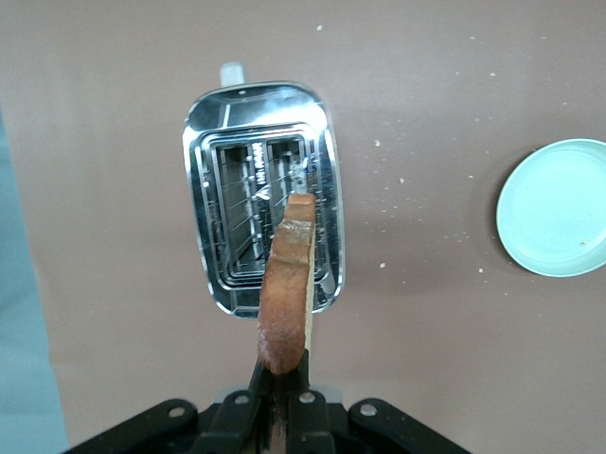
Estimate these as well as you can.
Q1. Please report the distance between the lens and point (570, 102). (Unit: m) Leave out the unit.
A1. 0.505

Q2. Please report the distance between the lens and point (335, 183). (Unit: m) Leave out the unit.
A2. 0.366

Q3. Please report the distance between the lens and point (400, 152). (Unit: m) Leave out the unit.
A3. 0.533

Q4. Please report the distance between the lens and point (320, 187). (Unit: m) Leave out the unit.
A4. 0.367

Q5. Please report the distance between the lens and point (437, 434). (Unit: m) Leave out the unit.
A5. 0.099

Q6. Please report the distance between the lens and point (254, 38). (Unit: m) Leave out the unit.
A6. 0.509

